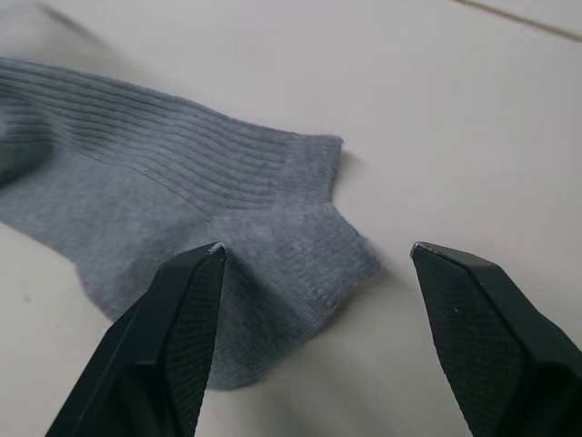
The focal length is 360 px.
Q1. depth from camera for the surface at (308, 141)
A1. 12.4 centimetres

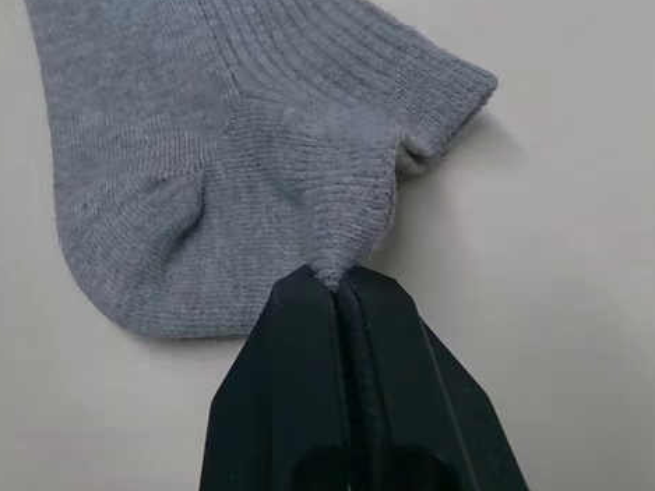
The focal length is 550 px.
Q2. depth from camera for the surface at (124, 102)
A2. 12.2 centimetres

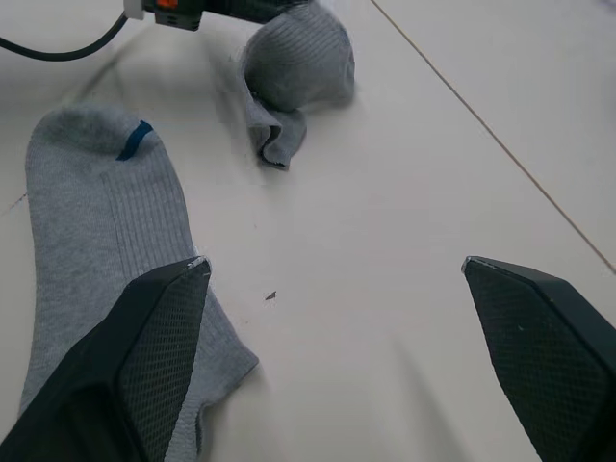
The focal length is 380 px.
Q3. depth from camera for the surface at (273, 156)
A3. 24.9 centimetres

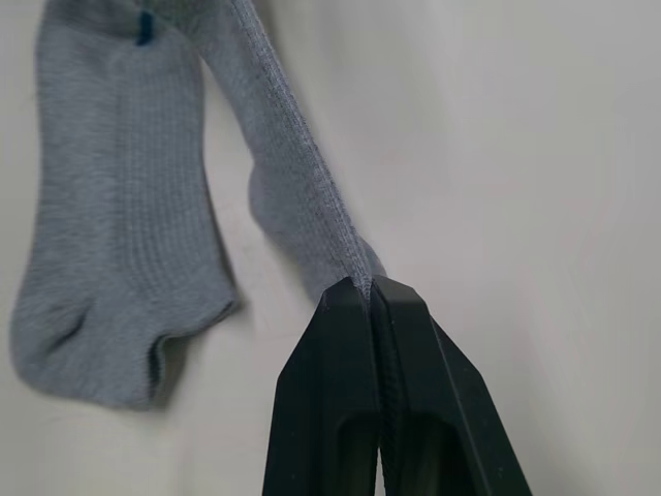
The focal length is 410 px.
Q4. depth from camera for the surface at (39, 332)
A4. 15.9 centimetres

